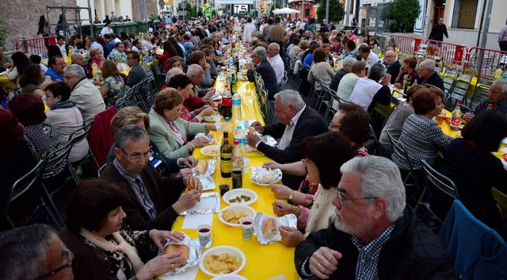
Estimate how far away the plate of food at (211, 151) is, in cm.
386.2
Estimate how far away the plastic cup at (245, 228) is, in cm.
227.9
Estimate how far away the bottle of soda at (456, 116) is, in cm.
470.7
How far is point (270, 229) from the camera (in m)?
2.318
